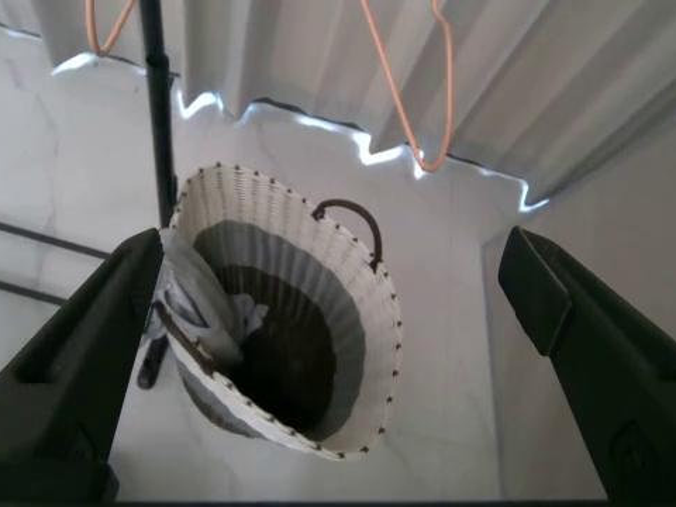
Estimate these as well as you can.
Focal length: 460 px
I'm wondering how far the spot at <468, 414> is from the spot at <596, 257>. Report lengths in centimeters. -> Close to 48.0 centimeters.
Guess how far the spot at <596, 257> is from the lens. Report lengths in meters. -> Depth: 1.067 meters.
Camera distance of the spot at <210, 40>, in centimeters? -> Maybe 121.3 centimeters.
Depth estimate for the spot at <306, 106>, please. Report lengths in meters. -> It's roughly 1.438 meters from the lens.
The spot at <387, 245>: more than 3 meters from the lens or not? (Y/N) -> N
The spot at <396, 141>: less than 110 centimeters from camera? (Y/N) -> N
